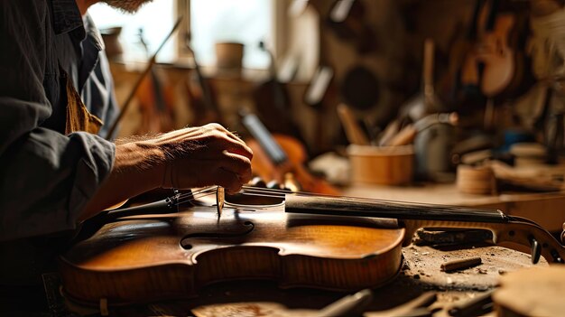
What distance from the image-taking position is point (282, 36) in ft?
13.7

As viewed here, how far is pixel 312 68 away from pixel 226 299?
331 cm

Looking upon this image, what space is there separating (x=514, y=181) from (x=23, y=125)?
6.80 ft

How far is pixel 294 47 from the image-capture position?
13.6ft

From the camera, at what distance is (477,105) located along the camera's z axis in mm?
3861

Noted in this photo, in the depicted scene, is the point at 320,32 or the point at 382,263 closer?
the point at 382,263

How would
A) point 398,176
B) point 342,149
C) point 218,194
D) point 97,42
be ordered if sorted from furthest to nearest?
1. point 342,149
2. point 398,176
3. point 97,42
4. point 218,194

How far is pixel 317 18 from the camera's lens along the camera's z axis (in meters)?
3.91

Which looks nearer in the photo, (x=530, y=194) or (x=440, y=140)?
(x=530, y=194)

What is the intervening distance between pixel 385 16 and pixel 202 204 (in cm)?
359

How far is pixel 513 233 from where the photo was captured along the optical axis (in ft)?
3.08

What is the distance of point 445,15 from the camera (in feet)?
13.7

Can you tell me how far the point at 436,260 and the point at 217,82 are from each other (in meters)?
2.64

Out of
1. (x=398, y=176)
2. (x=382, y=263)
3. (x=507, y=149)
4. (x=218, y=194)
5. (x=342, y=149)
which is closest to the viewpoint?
(x=382, y=263)

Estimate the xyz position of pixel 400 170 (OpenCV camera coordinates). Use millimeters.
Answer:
(610, 61, 2500)

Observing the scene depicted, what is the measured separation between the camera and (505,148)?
10.1 feet

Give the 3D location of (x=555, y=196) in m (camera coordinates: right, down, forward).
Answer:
(1.11, 0.15, 1.96)

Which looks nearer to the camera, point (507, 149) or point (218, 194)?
point (218, 194)

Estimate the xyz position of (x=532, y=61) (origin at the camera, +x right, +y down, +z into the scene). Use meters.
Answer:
(1.75, -0.67, 3.37)

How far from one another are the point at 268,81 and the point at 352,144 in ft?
3.72

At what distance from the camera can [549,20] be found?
2.64 metres

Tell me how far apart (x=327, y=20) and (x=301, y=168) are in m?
1.81

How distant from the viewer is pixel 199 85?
3.18m
